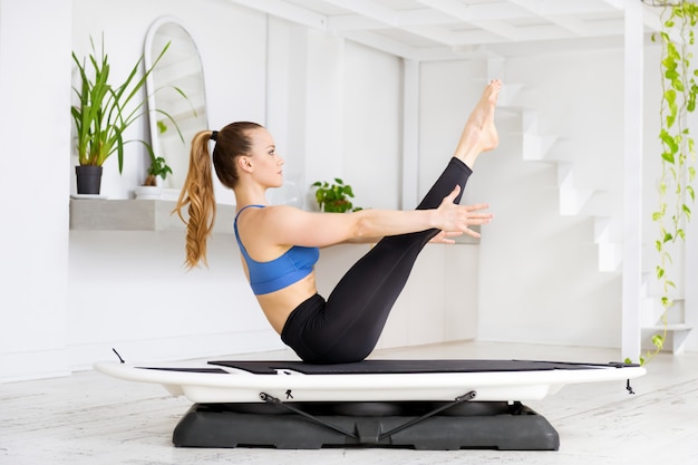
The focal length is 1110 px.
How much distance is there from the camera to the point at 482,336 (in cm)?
834

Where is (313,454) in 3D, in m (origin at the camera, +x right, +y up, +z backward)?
(-0.11, -0.67, -3.37)

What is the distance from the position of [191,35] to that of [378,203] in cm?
231

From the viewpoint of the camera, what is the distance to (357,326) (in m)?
3.63

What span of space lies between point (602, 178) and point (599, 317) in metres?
0.98

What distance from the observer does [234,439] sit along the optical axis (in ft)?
11.3

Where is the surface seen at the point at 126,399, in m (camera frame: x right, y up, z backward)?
(-0.94, -0.70, -4.68)

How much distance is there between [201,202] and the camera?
3.79m

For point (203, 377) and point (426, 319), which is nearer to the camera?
point (203, 377)

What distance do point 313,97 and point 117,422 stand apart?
377 centimetres

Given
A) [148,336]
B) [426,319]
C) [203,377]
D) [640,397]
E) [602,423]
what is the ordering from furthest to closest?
[426,319]
[148,336]
[640,397]
[602,423]
[203,377]

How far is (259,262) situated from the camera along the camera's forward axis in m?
3.64

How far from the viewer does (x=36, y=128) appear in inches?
210

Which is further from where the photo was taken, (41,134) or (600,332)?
(600,332)

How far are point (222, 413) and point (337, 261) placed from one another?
11.6 feet

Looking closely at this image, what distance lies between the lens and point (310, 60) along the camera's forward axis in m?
7.35

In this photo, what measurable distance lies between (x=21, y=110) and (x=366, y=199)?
3.32 metres

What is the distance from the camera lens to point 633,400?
4.72 metres

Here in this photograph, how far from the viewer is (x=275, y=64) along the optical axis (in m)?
7.27

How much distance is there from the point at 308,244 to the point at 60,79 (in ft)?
8.06

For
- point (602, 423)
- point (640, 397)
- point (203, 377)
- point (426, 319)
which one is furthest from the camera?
point (426, 319)

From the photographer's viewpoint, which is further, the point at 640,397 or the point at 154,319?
the point at 154,319

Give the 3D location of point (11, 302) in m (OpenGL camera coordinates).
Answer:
(-1.59, -0.33, -5.23)
